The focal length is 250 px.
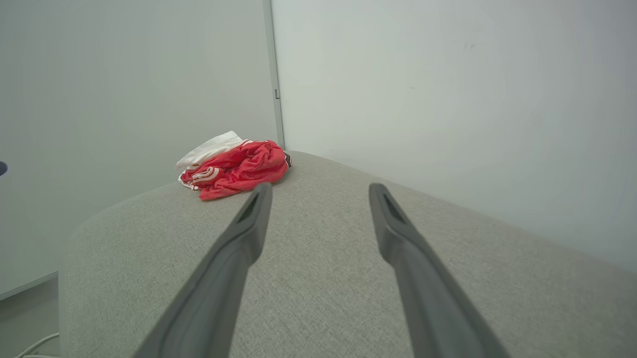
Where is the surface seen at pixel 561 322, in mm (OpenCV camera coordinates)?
(225, 135, 208)

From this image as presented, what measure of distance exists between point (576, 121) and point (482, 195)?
0.21 meters

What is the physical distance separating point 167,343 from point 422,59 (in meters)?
0.64

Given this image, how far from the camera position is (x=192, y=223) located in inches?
14.18

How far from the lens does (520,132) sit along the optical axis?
1.486 feet

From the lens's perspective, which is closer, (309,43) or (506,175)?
(506,175)

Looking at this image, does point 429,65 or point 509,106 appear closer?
point 509,106

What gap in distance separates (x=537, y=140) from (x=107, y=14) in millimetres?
1008

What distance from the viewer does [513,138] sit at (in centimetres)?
46.3

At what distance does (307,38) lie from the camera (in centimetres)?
78.3

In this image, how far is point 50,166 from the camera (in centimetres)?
58.6

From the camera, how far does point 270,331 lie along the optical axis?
21.6 cm

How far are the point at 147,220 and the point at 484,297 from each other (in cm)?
46.3

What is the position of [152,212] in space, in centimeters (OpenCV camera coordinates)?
(-27.5, 6.0, 40.0)

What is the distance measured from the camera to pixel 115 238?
352 millimetres

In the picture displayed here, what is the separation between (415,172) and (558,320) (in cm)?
45.8

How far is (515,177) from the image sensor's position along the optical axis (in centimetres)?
47.8

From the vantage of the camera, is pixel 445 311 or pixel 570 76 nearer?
pixel 445 311

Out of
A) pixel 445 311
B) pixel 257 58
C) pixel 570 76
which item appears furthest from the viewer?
pixel 257 58

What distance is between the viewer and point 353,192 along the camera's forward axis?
0.43 m

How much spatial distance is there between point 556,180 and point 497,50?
26.6 centimetres

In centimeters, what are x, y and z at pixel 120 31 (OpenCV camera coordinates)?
(-50.9, -37.9, 60.6)

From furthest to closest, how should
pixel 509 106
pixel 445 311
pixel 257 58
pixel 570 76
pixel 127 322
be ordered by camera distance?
pixel 257 58 > pixel 509 106 > pixel 570 76 > pixel 127 322 > pixel 445 311
